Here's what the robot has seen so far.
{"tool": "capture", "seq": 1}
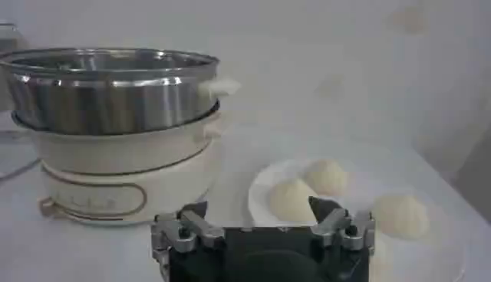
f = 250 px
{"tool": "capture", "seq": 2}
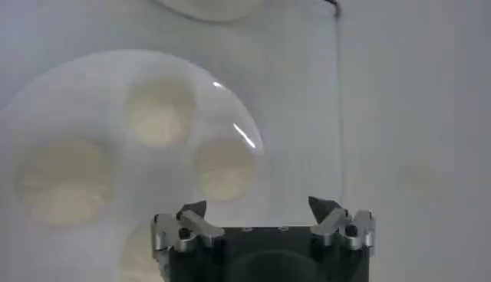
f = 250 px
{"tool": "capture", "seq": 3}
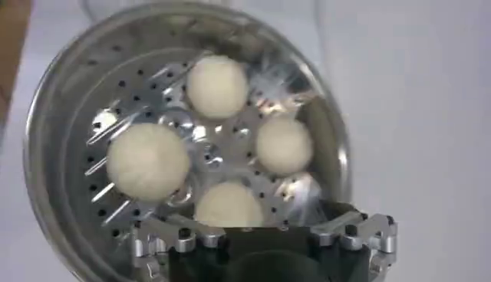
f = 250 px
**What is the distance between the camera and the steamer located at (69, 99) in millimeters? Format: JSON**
{"value_mm": 230}

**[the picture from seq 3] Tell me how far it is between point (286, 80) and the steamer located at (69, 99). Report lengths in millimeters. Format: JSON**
{"value_mm": 238}

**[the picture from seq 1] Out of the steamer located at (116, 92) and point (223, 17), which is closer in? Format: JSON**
{"value": "steamer located at (116, 92)"}

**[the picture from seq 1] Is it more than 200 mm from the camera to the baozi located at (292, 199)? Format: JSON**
{"value": true}

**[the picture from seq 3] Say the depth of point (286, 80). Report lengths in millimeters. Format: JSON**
{"value_mm": 322}

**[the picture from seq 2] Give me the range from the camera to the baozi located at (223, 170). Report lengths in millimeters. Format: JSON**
{"value_mm": 360}

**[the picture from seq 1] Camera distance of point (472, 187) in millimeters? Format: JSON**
{"value_mm": 757}

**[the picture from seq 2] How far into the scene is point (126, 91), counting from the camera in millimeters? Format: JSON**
{"value_mm": 294}

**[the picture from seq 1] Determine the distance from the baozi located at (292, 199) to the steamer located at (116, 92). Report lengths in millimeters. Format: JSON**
{"value_mm": 299}

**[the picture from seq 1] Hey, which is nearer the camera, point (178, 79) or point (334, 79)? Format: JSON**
{"value": "point (178, 79)"}

